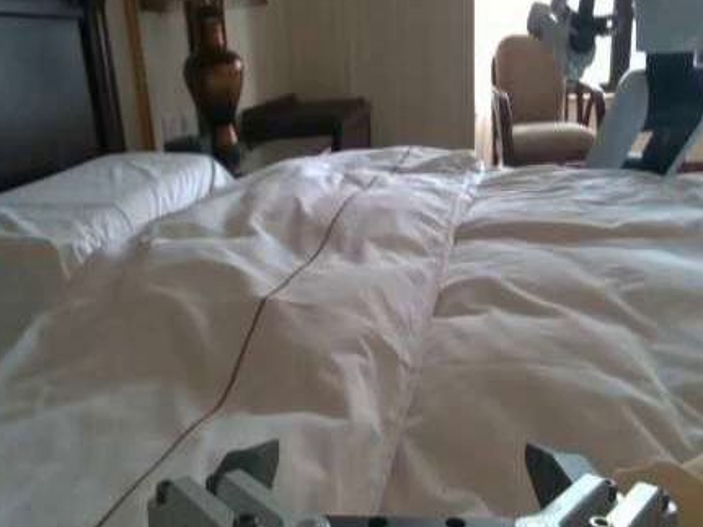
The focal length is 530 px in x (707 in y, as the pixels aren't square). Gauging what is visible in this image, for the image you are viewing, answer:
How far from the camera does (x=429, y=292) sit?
70.7cm

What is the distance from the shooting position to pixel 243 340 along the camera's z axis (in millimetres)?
541

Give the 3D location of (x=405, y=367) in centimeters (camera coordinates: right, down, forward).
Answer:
(5.6, 8.1, 54.7)

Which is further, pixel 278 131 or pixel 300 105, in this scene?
pixel 300 105

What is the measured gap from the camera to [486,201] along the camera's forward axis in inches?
45.33

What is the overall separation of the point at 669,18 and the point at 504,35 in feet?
7.81

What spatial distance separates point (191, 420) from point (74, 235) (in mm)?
567

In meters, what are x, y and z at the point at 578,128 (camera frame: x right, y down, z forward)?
(1.322, -0.592, 3.038)

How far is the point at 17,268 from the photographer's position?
2.811ft

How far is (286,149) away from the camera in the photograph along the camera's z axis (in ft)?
7.02

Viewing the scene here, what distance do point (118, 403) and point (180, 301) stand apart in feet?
0.43

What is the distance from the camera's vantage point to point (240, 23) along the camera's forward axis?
270.0 centimetres

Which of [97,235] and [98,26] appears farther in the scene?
[98,26]

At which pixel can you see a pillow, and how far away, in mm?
(30,234), 909 mm

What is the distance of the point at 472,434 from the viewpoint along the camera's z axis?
480mm

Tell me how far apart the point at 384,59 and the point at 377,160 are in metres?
2.02

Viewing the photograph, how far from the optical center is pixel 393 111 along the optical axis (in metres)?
3.26

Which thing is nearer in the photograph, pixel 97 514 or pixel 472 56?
pixel 97 514
